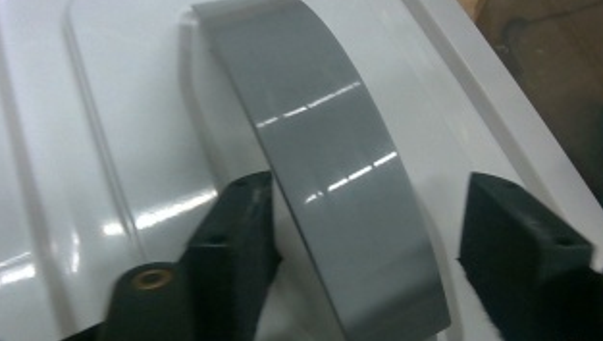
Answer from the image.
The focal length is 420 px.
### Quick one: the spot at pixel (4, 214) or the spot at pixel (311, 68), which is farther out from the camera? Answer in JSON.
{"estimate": "spot at pixel (4, 214)"}

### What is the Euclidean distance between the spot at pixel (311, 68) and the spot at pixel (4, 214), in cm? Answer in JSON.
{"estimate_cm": 9.0}

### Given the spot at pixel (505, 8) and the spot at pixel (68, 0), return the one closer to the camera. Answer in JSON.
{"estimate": "spot at pixel (68, 0)"}

